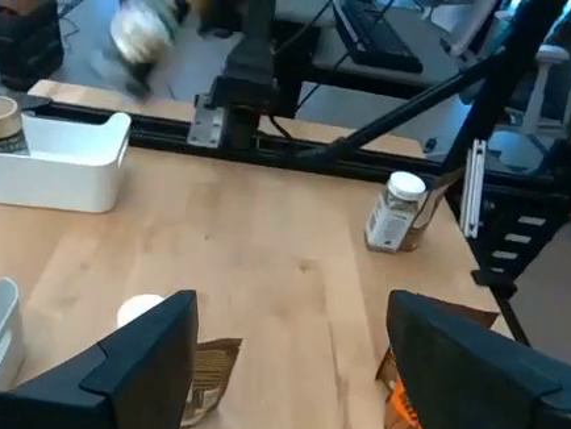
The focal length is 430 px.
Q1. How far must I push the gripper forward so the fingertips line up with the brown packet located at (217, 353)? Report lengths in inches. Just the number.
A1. 6.8

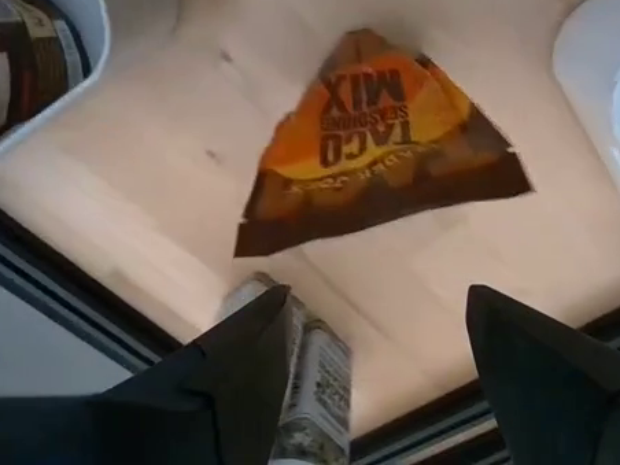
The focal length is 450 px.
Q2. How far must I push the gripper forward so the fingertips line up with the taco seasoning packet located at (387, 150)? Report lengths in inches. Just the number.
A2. 1.5

